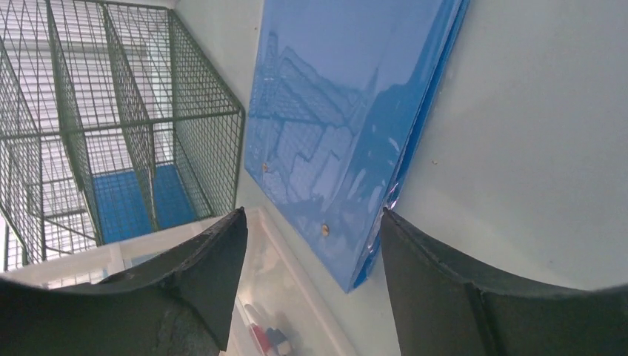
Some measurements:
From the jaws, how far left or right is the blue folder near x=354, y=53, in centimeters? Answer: Right 2.2 centimeters
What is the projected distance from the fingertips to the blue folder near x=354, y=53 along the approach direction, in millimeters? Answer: 78 millimeters
